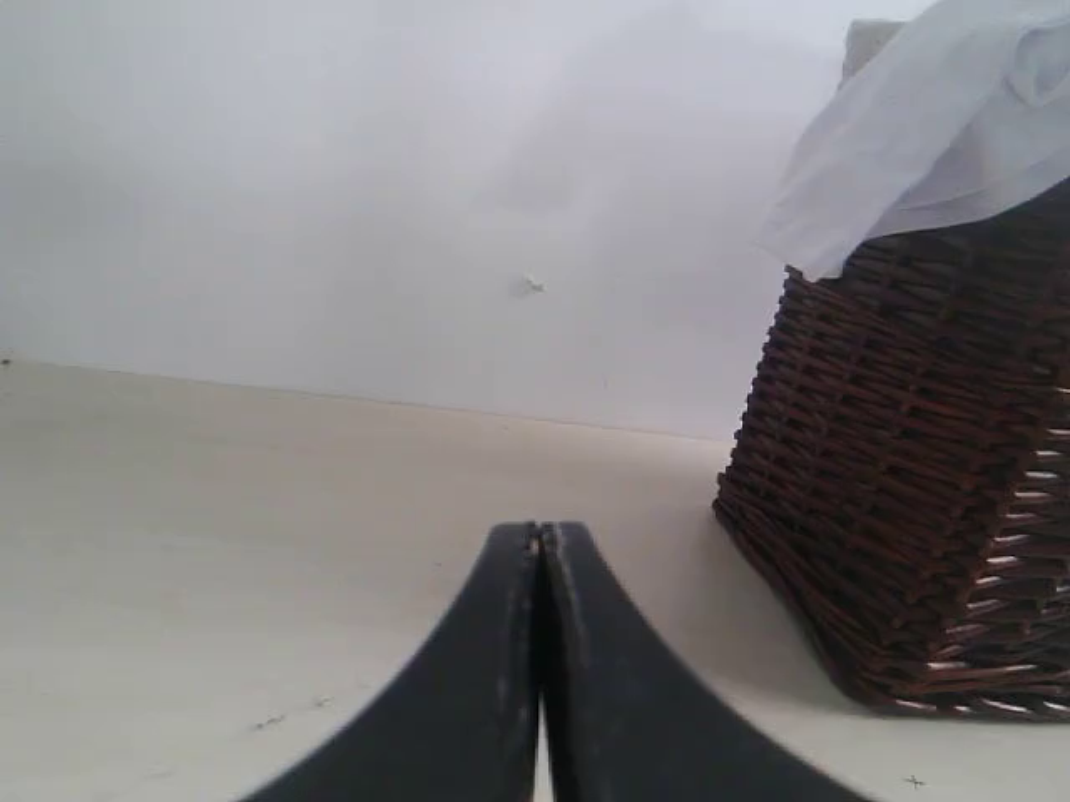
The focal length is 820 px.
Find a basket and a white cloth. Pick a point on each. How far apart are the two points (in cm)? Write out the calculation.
Basket: pixel (893, 493), depth ~ 46.3 cm
White cloth: pixel (948, 132), depth ~ 37.0 cm
Gap across the image ~ 17.6 cm
Depth gap = 46.3 - 37.0 = 9.3 cm
Distance = sqrt(gap across the image**2 + depth gap**2) = sqrt(17.6**2 + 9.3**2) = 19.9 cm
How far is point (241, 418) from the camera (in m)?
0.630
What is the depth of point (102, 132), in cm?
58.8
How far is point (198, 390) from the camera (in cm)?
65.6
